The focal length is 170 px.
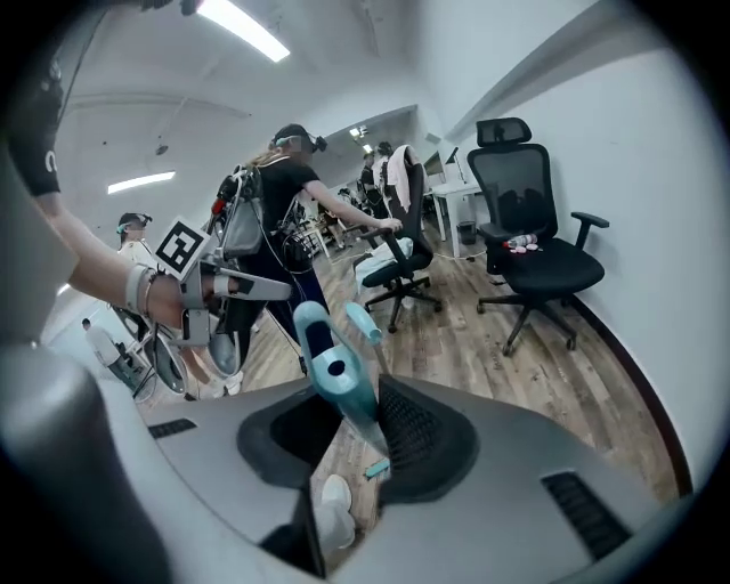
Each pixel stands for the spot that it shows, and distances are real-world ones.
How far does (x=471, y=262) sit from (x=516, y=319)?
3.054 ft

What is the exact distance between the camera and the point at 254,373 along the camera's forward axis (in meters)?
1.34

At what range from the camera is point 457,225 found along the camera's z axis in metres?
2.38

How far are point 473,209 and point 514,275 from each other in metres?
2.07

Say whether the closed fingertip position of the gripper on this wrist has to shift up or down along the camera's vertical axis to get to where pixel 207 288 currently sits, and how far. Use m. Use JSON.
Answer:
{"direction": "up", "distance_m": 0.056}

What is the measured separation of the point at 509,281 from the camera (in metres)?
0.64

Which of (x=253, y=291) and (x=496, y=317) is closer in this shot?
(x=253, y=291)

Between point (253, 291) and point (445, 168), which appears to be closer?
point (253, 291)

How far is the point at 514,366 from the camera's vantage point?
2.212ft

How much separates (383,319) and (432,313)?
40.1 centimetres

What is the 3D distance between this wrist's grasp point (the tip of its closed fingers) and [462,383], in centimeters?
91.5

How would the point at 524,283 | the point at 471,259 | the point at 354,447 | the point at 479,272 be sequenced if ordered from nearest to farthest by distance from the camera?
the point at 524,283, the point at 354,447, the point at 479,272, the point at 471,259

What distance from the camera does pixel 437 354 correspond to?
37.58 inches

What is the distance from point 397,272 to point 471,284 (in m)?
0.78

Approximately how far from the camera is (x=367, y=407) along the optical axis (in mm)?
90

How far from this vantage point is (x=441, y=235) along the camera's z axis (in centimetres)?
245.3

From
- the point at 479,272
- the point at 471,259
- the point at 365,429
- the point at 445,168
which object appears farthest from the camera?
the point at 445,168

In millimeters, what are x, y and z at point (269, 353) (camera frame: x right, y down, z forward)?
(-923, 619, 1540)

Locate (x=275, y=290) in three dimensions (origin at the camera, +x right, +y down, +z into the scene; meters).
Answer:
(-0.124, -0.001, 0.229)

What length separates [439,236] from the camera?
105.56 inches

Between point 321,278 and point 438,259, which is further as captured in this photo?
point 321,278

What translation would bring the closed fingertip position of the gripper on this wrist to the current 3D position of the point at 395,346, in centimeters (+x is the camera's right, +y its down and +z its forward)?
(22.8, 32.5, 102.7)

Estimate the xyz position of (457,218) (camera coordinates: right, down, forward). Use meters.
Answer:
(1.467, -1.117, 2.352)

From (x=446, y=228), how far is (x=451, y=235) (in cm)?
35.4

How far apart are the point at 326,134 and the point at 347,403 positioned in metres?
3.32

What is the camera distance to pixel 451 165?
6.722 feet

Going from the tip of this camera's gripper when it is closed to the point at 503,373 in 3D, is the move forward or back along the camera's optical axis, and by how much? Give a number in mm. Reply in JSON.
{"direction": "forward", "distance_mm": 573}
